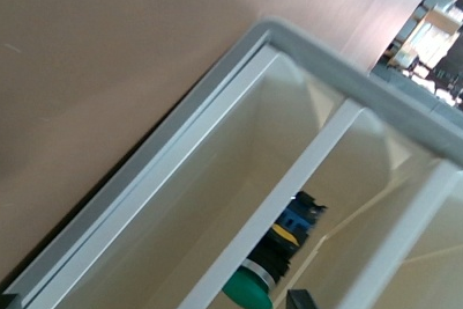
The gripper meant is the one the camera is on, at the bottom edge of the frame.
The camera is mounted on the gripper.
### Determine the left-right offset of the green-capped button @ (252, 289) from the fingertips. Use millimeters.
right by 51 millimeters

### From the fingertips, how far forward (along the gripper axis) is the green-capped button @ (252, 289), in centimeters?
approximately 10.3 centimeters

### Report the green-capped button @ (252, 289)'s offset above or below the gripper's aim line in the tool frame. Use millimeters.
down by 42 millimeters

